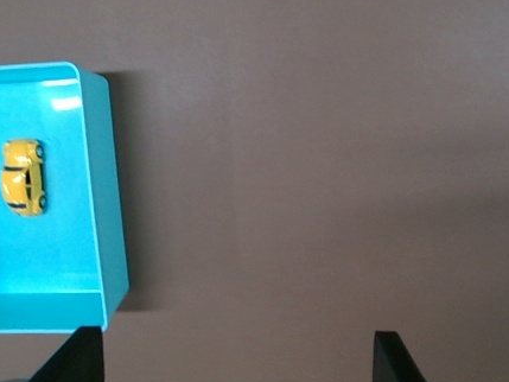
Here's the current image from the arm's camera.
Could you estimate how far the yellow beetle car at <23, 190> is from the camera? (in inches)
23.7 inches
